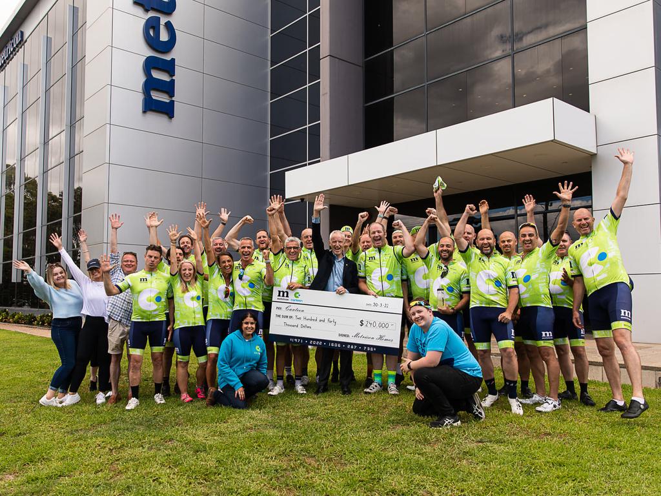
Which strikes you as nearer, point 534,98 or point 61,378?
point 61,378

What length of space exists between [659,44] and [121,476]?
1198cm

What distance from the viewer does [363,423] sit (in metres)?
5.45

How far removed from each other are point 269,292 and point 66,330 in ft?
8.74

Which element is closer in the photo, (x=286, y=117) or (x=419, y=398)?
(x=419, y=398)

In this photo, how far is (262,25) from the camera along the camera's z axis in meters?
22.3

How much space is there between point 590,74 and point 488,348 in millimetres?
8185

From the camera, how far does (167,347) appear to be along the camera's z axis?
7238 millimetres

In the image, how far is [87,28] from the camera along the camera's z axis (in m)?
19.7

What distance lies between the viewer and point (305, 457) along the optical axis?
457 cm

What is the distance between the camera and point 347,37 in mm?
16984

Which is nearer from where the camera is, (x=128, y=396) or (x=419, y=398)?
(x=419, y=398)

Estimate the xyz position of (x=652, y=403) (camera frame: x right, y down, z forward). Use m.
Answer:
(3.56, 1.72, 5.94)

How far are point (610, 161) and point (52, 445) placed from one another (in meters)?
11.0

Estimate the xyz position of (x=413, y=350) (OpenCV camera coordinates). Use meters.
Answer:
(0.91, 1.13, 5.91)

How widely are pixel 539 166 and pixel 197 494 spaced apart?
1083 centimetres

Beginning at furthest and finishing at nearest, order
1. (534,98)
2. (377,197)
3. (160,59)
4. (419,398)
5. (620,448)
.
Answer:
(160,59) > (377,197) > (534,98) > (419,398) > (620,448)

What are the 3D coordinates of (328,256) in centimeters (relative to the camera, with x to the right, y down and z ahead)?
(-2, 11, 716)

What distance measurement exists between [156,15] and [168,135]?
14.2ft

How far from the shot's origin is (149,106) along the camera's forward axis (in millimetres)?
18812

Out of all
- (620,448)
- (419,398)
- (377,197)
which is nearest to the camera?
(620,448)

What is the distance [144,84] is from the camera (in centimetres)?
1884

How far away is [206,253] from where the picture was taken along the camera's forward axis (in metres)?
7.09
